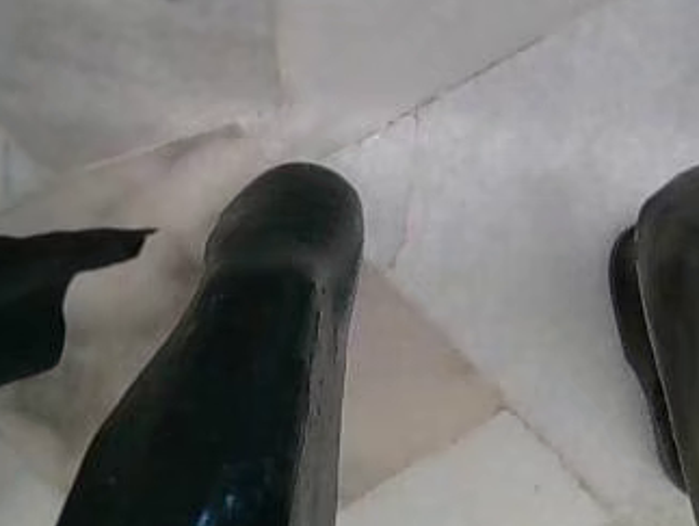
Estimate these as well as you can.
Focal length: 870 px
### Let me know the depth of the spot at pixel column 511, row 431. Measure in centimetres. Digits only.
62.0

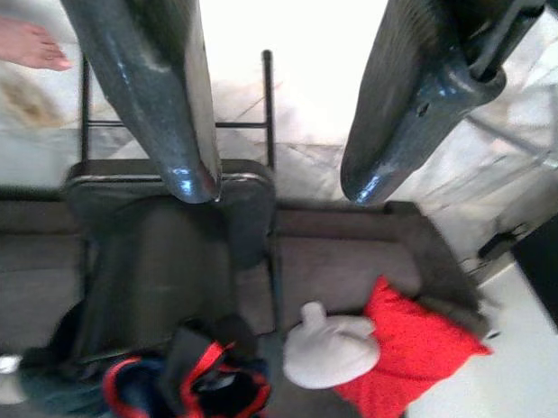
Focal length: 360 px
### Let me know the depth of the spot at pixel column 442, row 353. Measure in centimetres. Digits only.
98.2

